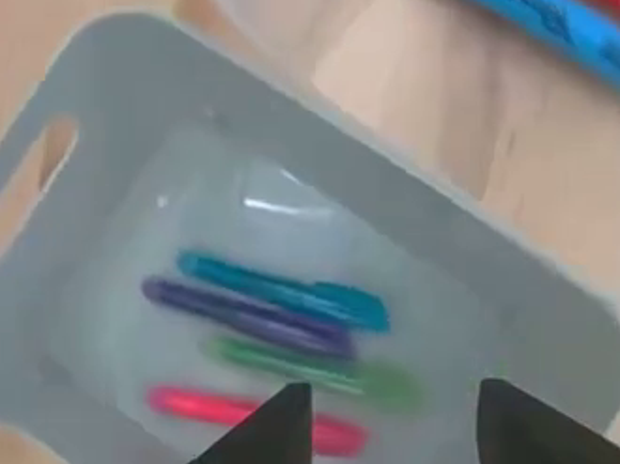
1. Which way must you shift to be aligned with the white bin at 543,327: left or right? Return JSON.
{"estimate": "right"}
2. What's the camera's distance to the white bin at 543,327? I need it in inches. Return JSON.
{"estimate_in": 9.1}
